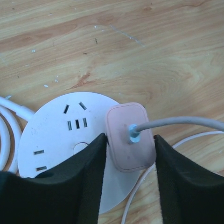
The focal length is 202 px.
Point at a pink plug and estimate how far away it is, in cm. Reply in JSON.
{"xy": [136, 154], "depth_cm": 13.1}
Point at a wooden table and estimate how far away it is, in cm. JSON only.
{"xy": [220, 51], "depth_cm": 22.7}
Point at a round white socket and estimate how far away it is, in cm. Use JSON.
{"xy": [54, 135], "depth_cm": 16.2}
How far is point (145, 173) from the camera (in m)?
0.190
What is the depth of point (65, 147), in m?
0.161
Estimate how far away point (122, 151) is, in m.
0.130
